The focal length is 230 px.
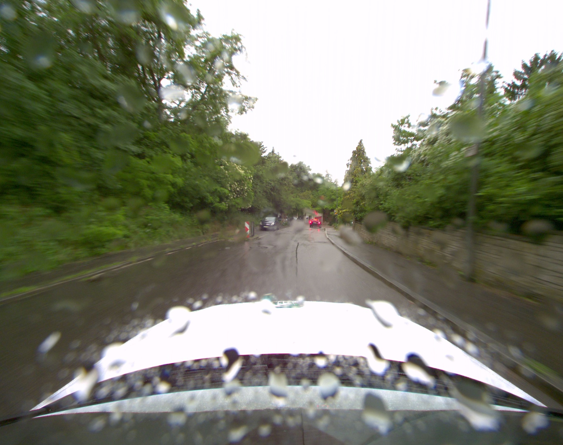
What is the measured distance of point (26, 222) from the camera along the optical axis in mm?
6269

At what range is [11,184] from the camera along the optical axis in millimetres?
6518

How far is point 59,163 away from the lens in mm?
7142

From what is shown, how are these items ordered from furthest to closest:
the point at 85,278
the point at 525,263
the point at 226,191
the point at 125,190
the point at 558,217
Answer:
the point at 226,191 > the point at 125,190 > the point at 85,278 > the point at 525,263 > the point at 558,217

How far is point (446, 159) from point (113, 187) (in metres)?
12.0

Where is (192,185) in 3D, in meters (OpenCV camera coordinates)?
(-5.26, -2.15, 13.41)

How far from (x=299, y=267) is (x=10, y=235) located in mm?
7254

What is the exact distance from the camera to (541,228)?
14.2 feet

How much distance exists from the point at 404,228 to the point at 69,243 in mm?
10936

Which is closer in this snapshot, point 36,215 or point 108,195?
point 36,215

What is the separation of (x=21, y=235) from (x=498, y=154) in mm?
12637

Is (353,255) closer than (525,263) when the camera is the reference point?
No

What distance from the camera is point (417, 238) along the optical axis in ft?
24.8

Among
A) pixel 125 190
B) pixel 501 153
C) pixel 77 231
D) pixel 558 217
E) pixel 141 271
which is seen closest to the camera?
pixel 558 217

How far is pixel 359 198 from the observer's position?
48.2 ft

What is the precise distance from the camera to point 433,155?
7178mm

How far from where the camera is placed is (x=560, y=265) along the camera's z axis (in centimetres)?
349

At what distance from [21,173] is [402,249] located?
1224 centimetres

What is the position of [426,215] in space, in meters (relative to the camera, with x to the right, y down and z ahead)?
(4.60, -0.23, 7.28)

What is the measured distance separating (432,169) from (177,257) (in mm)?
12254

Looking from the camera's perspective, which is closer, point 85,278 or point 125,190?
point 85,278

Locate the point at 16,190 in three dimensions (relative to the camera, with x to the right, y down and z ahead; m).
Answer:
(-8.41, -1.03, 7.19)

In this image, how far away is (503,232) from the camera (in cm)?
455
